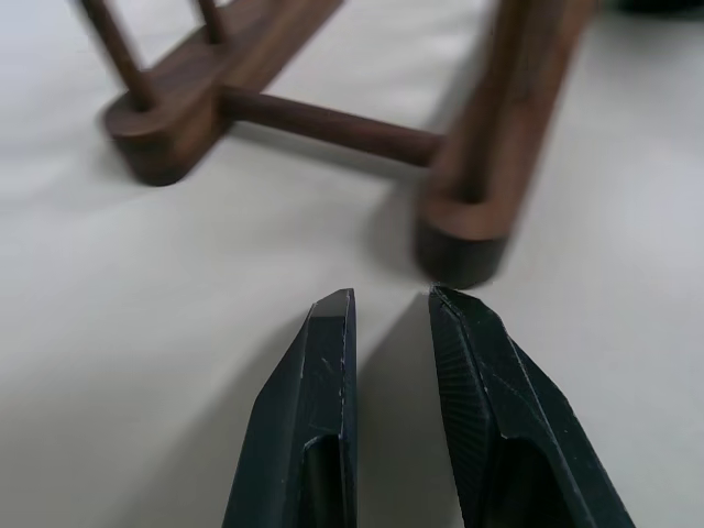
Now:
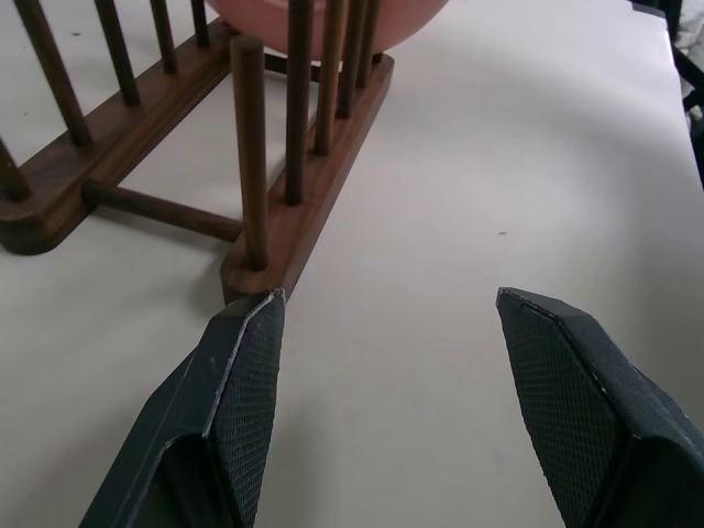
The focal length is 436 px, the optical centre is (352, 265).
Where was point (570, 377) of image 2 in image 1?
on the gripper
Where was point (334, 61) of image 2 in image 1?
out of view
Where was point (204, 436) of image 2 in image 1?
on the gripper
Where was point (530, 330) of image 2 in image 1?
on the gripper
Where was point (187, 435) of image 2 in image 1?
on the gripper
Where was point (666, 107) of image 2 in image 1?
out of view
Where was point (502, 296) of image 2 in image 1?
on the gripper
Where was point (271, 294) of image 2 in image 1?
on the gripper
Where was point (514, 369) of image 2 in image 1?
on the gripper
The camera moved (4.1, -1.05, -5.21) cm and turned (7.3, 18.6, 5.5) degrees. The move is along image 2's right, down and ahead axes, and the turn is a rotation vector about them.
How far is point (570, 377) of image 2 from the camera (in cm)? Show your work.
Match in image 1: it moves with the camera, so can't triangulate
Estimated depth ~ 7.1 cm
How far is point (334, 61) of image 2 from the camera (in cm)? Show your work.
Match in image 1: out of view, so can't triangulate
Estimated depth ~ 17.8 cm
